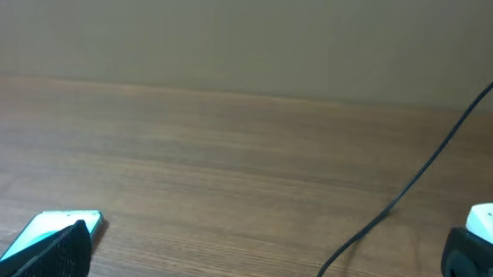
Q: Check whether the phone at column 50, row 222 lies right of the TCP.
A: no
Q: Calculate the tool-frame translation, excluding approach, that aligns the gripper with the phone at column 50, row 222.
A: left: 20.8 cm / down: 17.0 cm
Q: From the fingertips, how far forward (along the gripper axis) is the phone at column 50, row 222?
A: about 19.8 cm
